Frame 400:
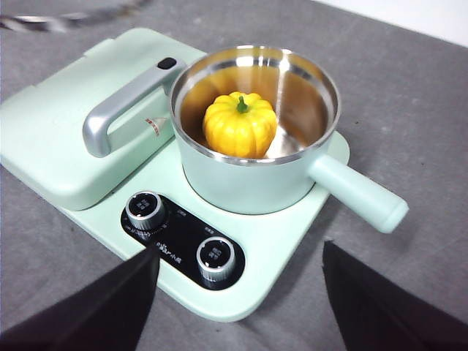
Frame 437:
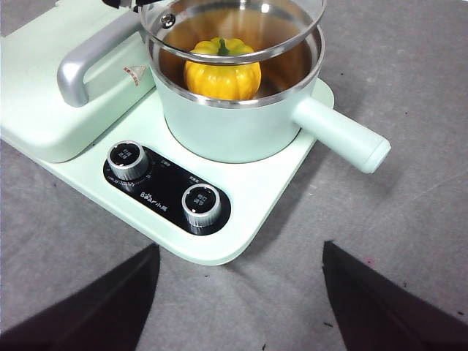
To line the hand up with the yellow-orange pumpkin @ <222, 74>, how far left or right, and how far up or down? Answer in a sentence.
18 mm left and 47 mm up should do it.
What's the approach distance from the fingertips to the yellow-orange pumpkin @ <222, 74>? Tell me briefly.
234 mm in the pointing direction.
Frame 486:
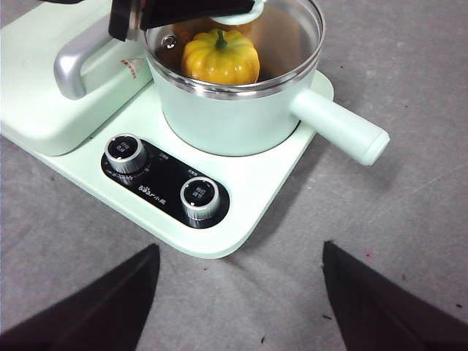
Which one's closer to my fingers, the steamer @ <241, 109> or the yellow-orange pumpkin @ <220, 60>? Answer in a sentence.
Closer one's the steamer.
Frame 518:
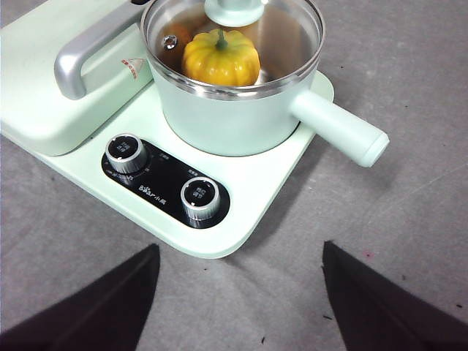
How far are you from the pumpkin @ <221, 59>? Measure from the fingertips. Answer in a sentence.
I'd put it at 247 mm.
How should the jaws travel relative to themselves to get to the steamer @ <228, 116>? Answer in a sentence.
That's 11 mm left, 18 mm up and 168 mm forward.
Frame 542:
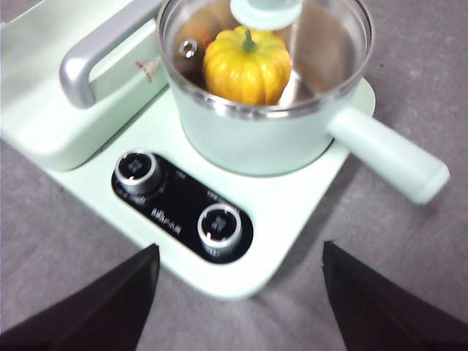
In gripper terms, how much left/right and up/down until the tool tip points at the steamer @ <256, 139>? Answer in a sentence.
Move 11 mm right and 10 mm up to align with the steamer @ <256, 139>.
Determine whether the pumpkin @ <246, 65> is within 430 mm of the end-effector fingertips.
yes
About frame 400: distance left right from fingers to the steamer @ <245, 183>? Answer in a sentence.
It comes to 4 mm right.
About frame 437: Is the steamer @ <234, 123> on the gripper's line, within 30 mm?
yes
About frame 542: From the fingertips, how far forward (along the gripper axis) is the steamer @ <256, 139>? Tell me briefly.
Approximately 125 mm.
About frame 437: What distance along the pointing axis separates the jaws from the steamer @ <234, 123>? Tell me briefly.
Close to 167 mm.
